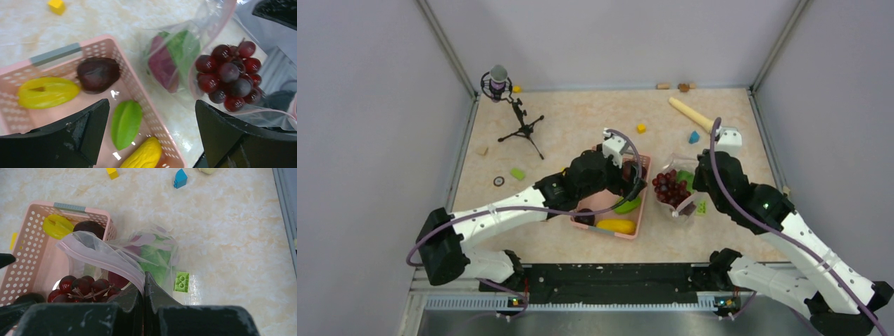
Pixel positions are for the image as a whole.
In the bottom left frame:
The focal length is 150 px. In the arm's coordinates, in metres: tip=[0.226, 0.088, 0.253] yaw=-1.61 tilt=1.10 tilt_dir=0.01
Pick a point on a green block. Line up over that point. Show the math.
Green block: pixel (181, 281)
Spot straight below the gripper: (156, 283)
Gap right in the image ≈ 0.062 m
Gap up in the image ≈ 0.002 m
Image right, in the arm's axes = (cos(yaw), sin(yaw)) = (cos(-1.61), sin(-1.61)) = (-0.039, -0.999)
Image up, in the arm's axes = (-sin(yaw), cos(yaw)) = (0.999, -0.039)
Move = gap right × image right + gap up × image up = 0.062 × (-0.039, -0.999) + 0.002 × (0.999, -0.039) = (0.000, -0.062) m
Target = tip + move = (0.226, 0.088) + (0.000, -0.062) = (0.226, 0.026) m
Length of the move = √(0.000² + (-0.062)²) = 0.062 m
Lined up before moving (within 0.02 m)? 0.062 ≥ 0.02, so no
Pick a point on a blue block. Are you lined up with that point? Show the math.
Blue block: pixel (180, 177)
Spot straight below the gripper: (156, 283)
Gap right in the image ≈ 0.069 m
Gap up in the image ≈ 0.268 m
Image right, in the arm's axes = (cos(yaw), sin(yaw)) = (cos(-1.61), sin(-1.61)) = (-0.039, -0.999)
Image up, in the arm's axes = (-sin(yaw), cos(yaw)) = (0.999, -0.039)
Move = gap right × image right + gap up × image up = 0.069 × (-0.039, -0.999) + 0.268 × (0.999, -0.039) = (0.265, -0.079) m
Target = tip + move = (0.226, 0.088) + (0.265, -0.079) = (0.491, 0.009) m
Length of the move = √(0.265² + (-0.079)²) = 0.277 m
Lined up (within 0.02 m)? 0.277 ≥ 0.02, so no
